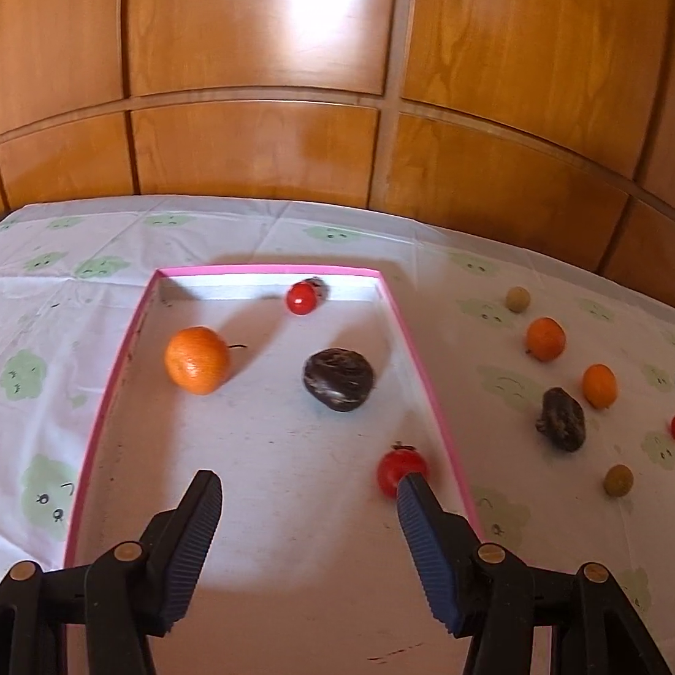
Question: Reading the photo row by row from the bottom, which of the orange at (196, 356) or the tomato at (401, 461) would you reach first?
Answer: The tomato.

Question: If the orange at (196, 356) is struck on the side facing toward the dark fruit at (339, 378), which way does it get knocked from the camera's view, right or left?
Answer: Left.

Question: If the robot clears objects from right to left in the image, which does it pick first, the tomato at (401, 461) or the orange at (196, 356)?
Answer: The tomato.

